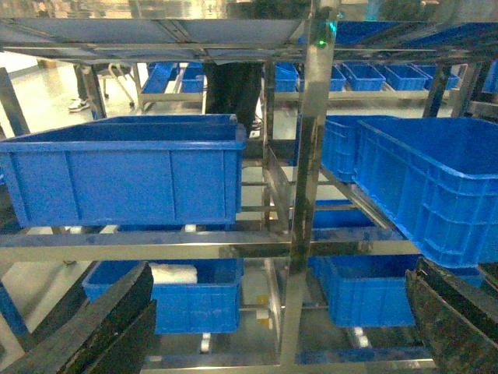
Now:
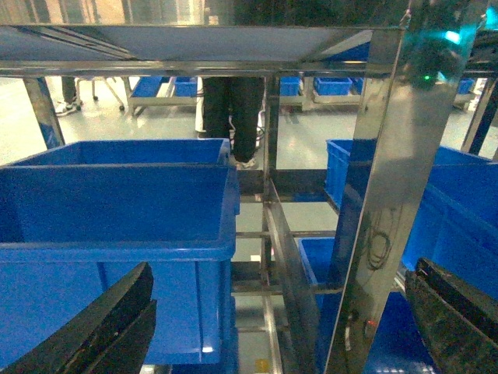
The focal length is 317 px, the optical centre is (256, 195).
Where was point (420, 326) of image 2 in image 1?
on the gripper
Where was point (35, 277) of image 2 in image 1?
[131, 163]
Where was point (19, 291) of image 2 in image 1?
[121, 172]
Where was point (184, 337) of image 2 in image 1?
[214, 207]
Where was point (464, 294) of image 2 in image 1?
on the gripper
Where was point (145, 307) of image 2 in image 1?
on the gripper
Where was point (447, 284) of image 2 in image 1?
on the gripper
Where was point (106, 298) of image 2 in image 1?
on the gripper
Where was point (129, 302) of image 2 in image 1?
on the gripper
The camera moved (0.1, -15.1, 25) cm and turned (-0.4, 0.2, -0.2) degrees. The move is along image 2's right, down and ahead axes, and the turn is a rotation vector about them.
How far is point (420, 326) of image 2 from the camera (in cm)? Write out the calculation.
Match in image 1: it moves with the camera, so can't triangulate
Depth ≈ 9.7 cm
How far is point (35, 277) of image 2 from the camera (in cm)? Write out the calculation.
Match in image 1: (131, 163)
Lens distortion: small
With the camera's turn undone = (131, 163) rotated by (0.4, -0.2, 0.2) degrees = (130, 160)
Parallax in y = 160 - 277 = -117 px
Pixels from centre = 160 - 195 = -35 px
Depth = (focal length * move down - pixels from centre * move ahead) / parallax = (317 * (-15.1) - (-35) * 25) / (-117) = (-4786.7 - (-875)) / (-117) = -3911.7 / (-117) = 33.4 cm
